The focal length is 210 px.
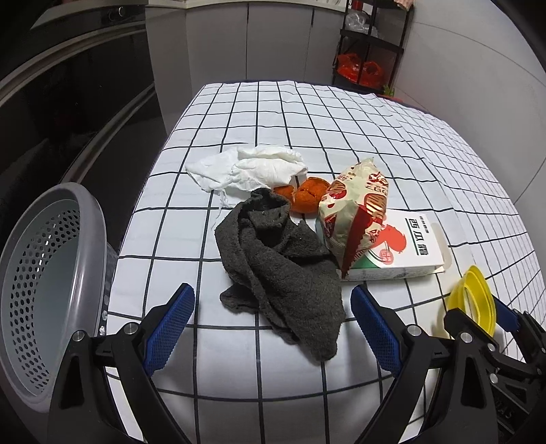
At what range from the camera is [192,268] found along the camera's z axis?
13.7 cm

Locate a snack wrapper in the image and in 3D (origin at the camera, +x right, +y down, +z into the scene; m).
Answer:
[355, 215], at (0.037, -0.006, 0.090)

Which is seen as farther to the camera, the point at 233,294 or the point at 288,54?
the point at 288,54

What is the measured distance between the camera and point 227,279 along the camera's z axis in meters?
0.136

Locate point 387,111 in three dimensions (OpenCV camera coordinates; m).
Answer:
(0.234, -0.241, 0.333)

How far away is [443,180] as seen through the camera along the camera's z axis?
0.227 m

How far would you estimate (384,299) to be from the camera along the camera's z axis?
0.433 feet

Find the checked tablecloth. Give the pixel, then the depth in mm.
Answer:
[307,113], 286 mm

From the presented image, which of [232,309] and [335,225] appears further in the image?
[232,309]

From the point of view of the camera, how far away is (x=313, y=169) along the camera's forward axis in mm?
205

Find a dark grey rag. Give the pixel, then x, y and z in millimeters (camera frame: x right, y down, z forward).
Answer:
[283, 273], at (5, 21, 95)

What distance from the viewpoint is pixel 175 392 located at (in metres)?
0.088

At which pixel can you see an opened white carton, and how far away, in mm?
(406, 249), 126 mm

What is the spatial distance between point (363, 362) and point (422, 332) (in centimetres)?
6.3

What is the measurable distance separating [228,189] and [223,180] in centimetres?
1.2

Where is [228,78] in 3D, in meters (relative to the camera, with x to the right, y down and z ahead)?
(-0.276, -0.926, 1.021)

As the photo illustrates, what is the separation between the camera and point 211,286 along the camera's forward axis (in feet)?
0.432

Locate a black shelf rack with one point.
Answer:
(372, 44)

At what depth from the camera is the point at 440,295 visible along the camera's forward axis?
0.131 m

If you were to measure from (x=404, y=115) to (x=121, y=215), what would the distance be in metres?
0.814

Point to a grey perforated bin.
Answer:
(44, 290)

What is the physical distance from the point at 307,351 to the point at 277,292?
5.1cm

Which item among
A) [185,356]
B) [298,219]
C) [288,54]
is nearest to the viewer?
[185,356]
